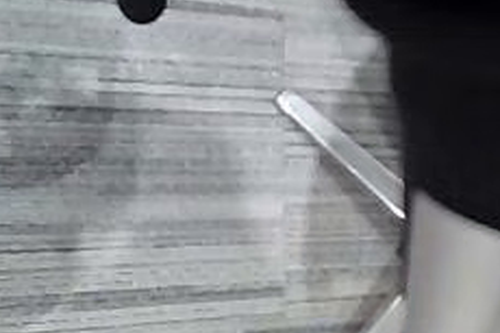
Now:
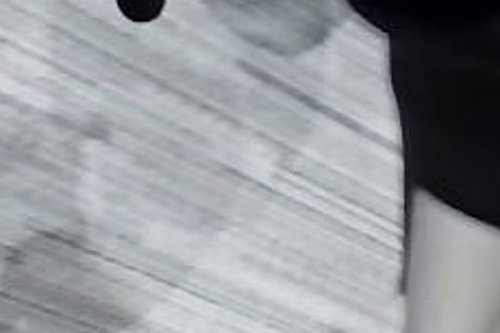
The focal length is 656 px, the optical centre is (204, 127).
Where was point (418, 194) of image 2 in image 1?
on the gripper
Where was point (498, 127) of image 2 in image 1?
on the gripper
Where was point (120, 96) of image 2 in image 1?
out of view
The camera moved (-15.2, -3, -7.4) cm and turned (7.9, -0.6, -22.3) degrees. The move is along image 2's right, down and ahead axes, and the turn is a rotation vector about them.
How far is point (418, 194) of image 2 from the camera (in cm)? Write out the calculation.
Match in image 1: it moves with the camera, so can't triangulate
Depth by eye ≈ 6.9 cm
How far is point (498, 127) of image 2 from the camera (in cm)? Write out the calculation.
Match in image 1: it moves with the camera, so can't triangulate
Depth by eye ≈ 5.7 cm
